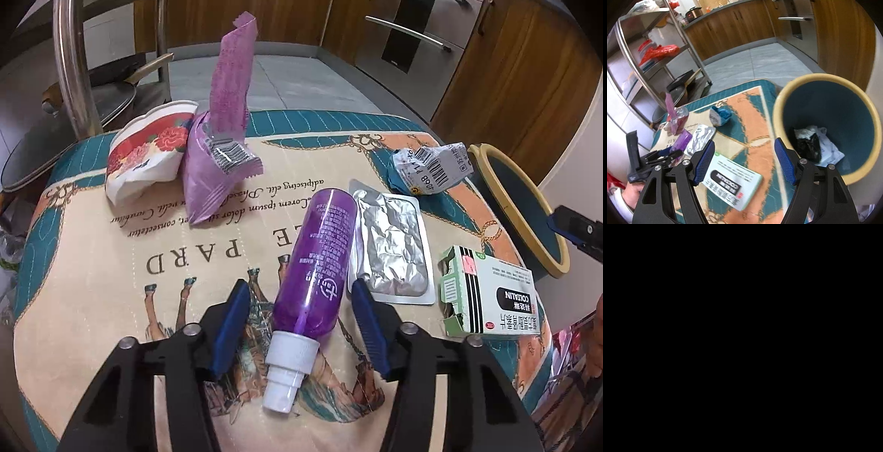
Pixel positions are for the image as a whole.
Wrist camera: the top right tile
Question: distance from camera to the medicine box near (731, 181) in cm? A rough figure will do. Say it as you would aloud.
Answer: Fourteen centimetres.

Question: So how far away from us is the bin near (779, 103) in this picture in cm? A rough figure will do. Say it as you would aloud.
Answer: Twenty centimetres.

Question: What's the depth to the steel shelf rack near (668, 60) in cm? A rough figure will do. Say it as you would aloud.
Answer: Forty-three centimetres.

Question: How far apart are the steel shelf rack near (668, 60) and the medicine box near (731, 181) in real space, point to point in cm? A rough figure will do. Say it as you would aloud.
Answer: Sixty-six centimetres.

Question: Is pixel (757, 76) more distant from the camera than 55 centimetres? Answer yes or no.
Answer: Yes.

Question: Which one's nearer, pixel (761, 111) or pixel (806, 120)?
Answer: Pixel (761, 111).

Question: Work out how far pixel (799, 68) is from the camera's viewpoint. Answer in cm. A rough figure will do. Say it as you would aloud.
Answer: Seventy centimetres.

